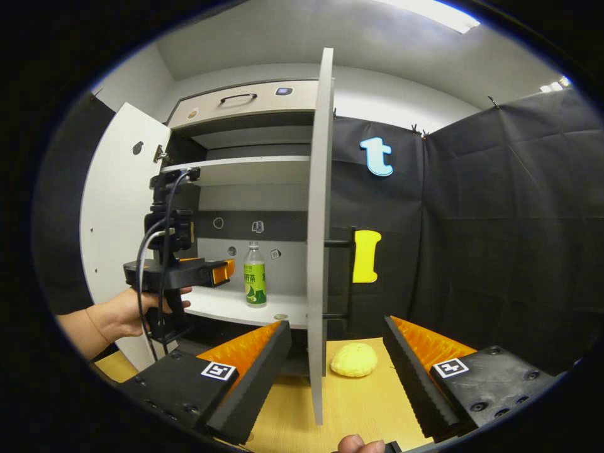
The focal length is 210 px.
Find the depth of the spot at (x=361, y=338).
around 97.7 cm
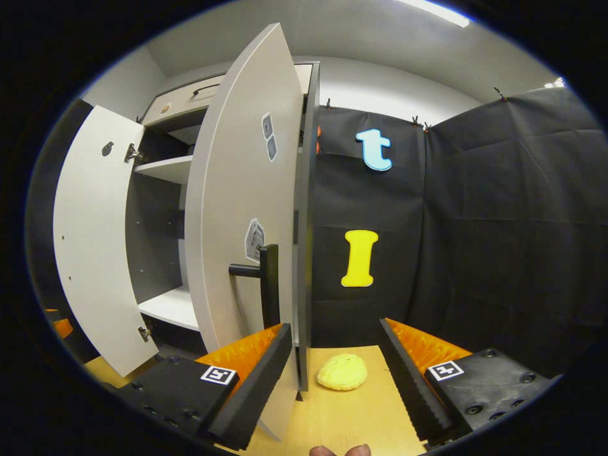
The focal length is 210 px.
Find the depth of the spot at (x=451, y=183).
around 76.3 cm
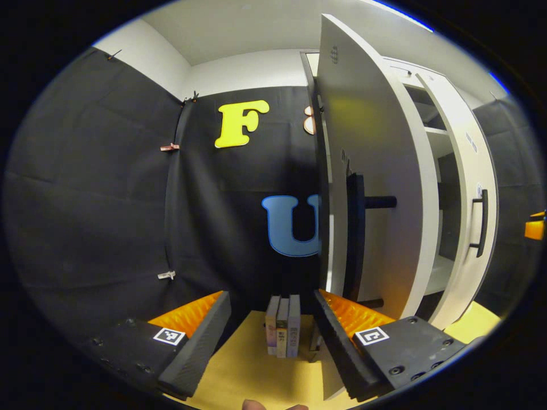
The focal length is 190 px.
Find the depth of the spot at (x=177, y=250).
around 77.9 cm
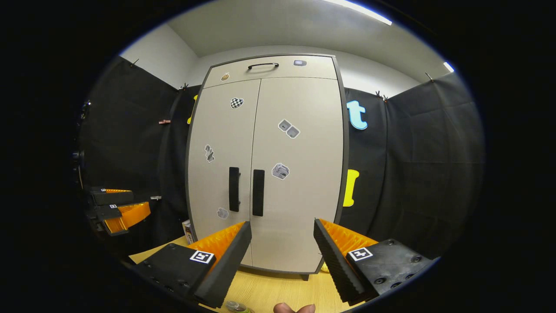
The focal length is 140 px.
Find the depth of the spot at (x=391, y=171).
around 81.2 cm
